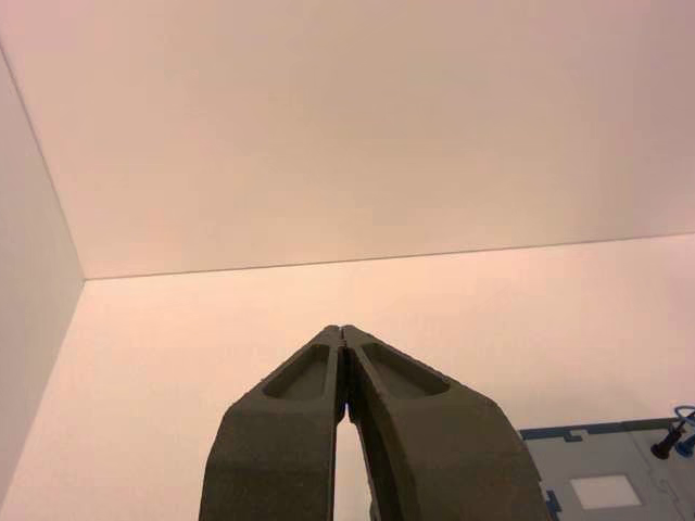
The distance from the surface at (14, 168) to the surface at (579, 295) is 0.744 meters.
In this image, the depth of the surface at (99, 365) is roughly 0.556 meters.
Between the surface at (24, 84) and the surface at (88, 172), the one closer to the camera is the surface at (24, 84).
The picture puts the surface at (579, 295) at a depth of 0.700 meters.
